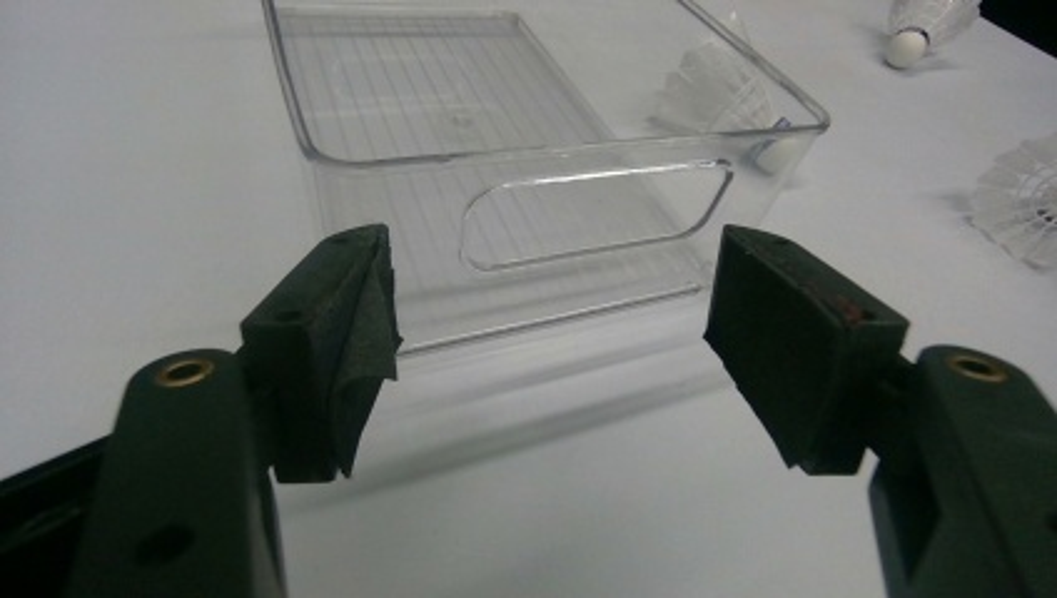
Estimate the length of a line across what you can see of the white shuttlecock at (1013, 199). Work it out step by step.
Physical size ≈ 5.5 cm
Edge pixels: (1013, 150), (1013, 255)
Size in pixels = 255 − 150 = 105 px
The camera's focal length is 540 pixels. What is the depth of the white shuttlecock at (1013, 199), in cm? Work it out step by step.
Distance from the camera = focal length × physical size ÷ size in pixels = 540 × 5.5 ÷ 105 = 28.3 cm
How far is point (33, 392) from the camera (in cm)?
15.4
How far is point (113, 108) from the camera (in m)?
0.234
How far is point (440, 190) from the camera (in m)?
0.132
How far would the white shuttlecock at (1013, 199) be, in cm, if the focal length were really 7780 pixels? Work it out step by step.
Distance from the camera = focal length × physical size ÷ size in pixels = 7780 × 5.5 ÷ 105 = 407.5 cm
